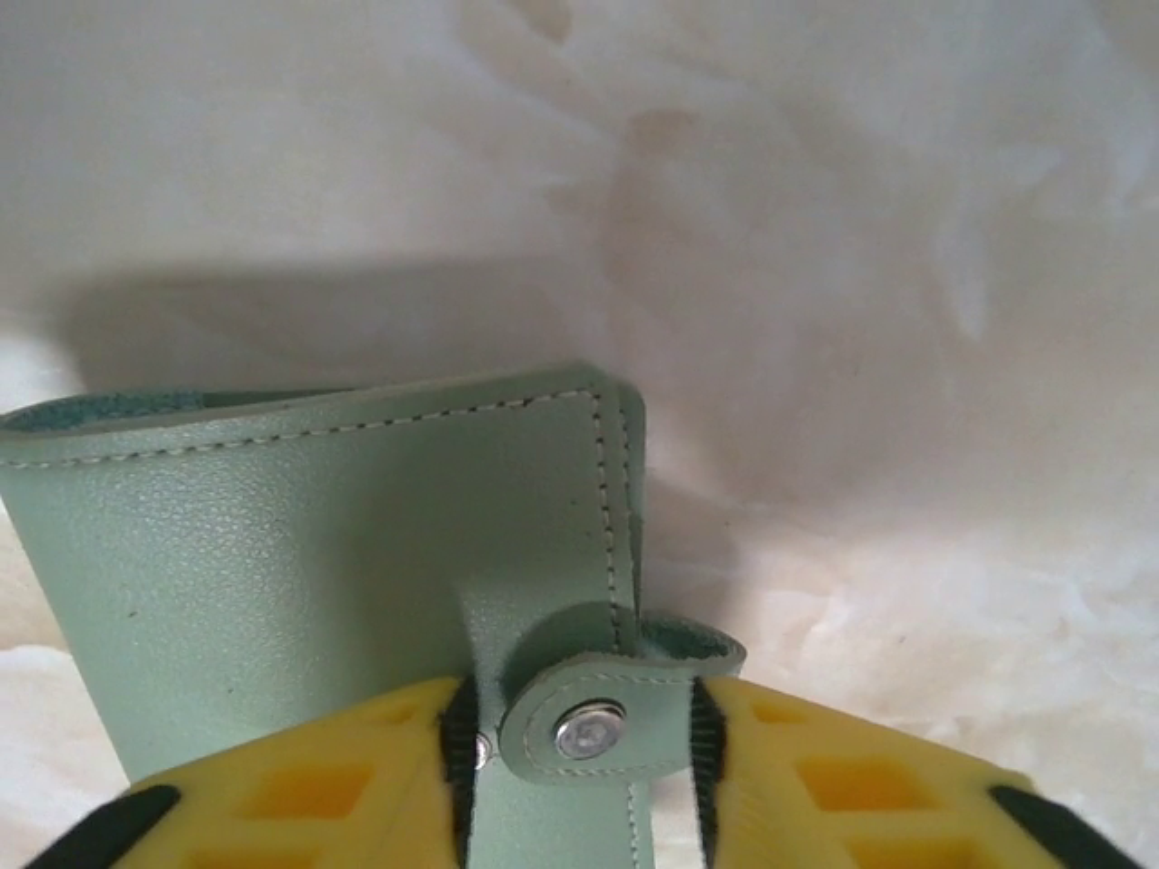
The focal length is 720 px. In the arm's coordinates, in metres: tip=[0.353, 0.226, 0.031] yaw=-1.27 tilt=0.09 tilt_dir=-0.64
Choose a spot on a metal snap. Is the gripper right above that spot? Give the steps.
Metal snap: pixel (589, 730)
Where the gripper would land: (584, 711)
Gap right in the image ≈ 0.000 m
Gap up in the image ≈ -0.002 m
Image right, in the arm's axes = (cos(yaw), sin(yaw)) = (cos(-1.27), sin(-1.27)) = (0.296, -0.955)
Image up, in the arm's axes = (-sin(yaw), cos(yaw)) = (0.955, 0.296)
Move = gap right * image right + gap up * image up = 0.000 * (0.296, -0.955) + (-0.002) * (0.955, 0.296) = (-0.002, -0.001) m
New position = tip + move = (0.353, 0.226) + (-0.002, -0.001) = (0.351, 0.225) m
Length of the move = sqrt((-0.002)^2 + (-0.001)^2) = 0.002 m
Lined up (within 0.02 m)? 0.002 < 0.02, so yes
